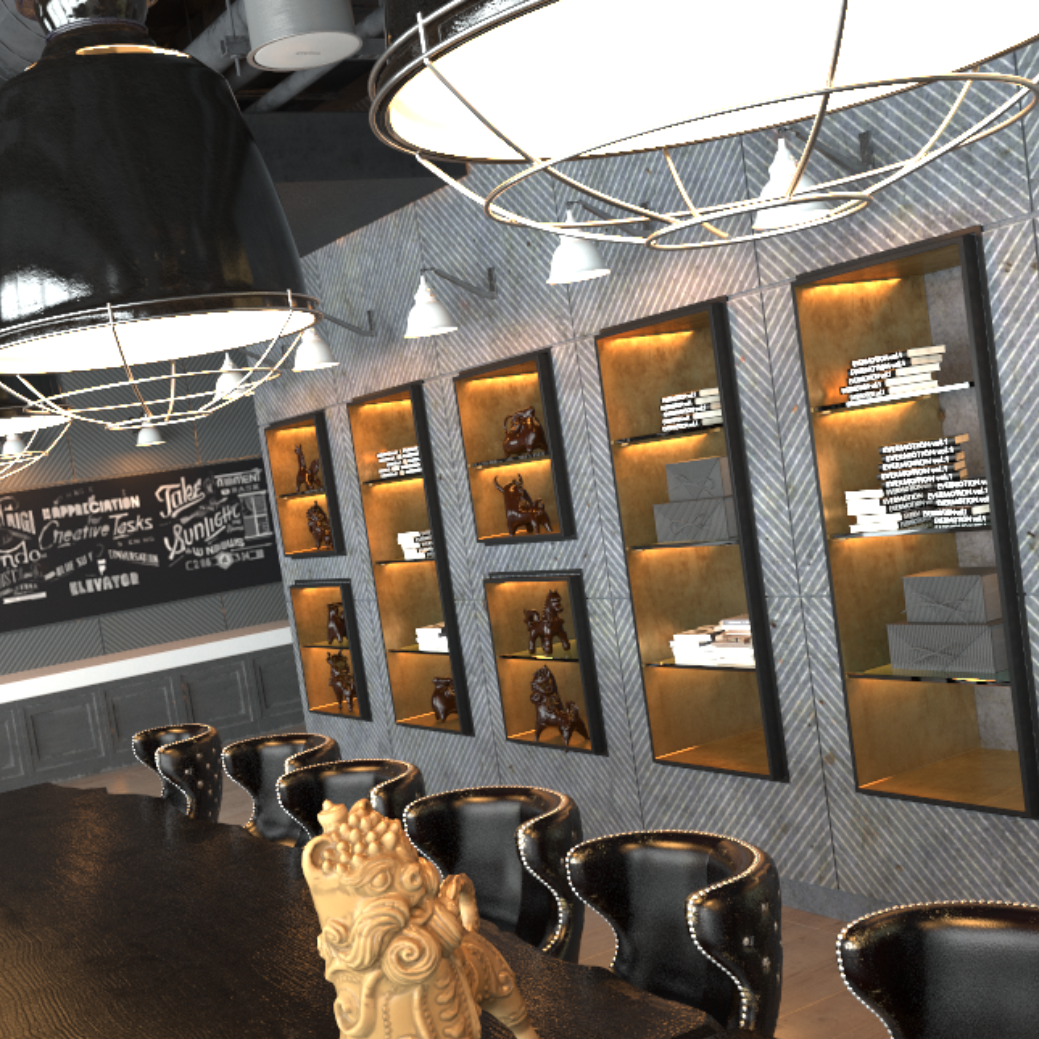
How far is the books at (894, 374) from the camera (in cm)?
486.4
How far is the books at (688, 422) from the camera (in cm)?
571.8
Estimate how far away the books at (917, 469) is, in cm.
478.3
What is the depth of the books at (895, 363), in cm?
486.4
